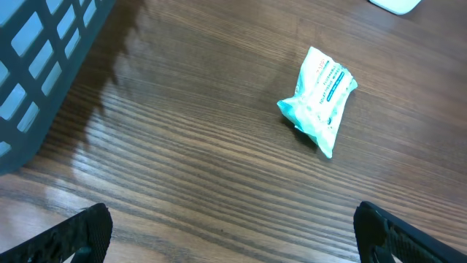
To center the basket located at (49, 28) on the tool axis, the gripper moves 119 millimeters to the left and 66 millimeters up.
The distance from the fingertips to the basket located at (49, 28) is 166 millimeters.
